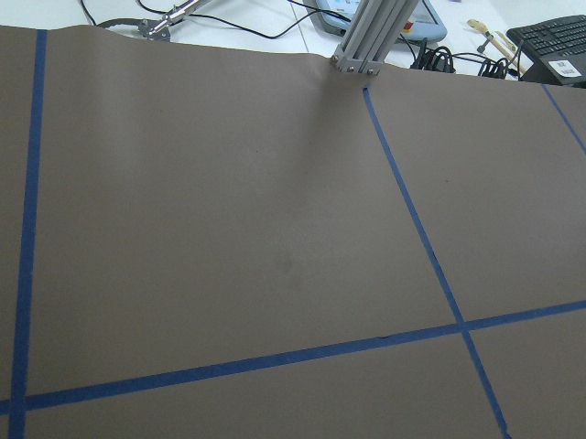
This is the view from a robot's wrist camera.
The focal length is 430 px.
### depth of pixel (x=195, y=85)
Give it in metres.
0.501 meters

### What depth does the camera see pixel (x=326, y=300) at? Give it in metres.
0.412 meters

### Pixel (x=254, y=368) is how far from the camera? Give it in metres.
0.358 meters

### How much distance lies between pixel (x=254, y=368) and pixel (x=326, y=300), point to point? Give it in metres.
0.097 meters

### What's the as-the-crow-flies distance from pixel (x=442, y=271) to pixel (x=195, y=85)? Give it in metres.
0.356 meters

### How far is pixel (x=240, y=274) located from pixel (x=508, y=142)? Give it in metres.
0.482 meters

### Pixel (x=442, y=271): less than 0.29 meters from camera? (yes/no)
no

